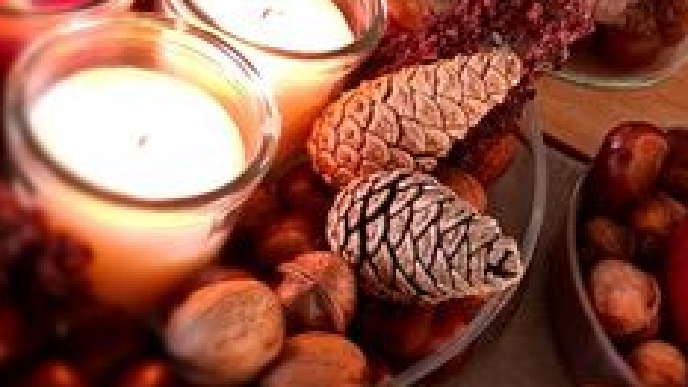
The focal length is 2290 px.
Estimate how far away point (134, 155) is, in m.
0.58
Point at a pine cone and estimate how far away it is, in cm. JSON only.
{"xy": [408, 113], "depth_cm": 61.9}
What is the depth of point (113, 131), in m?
0.58
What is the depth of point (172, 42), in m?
0.60
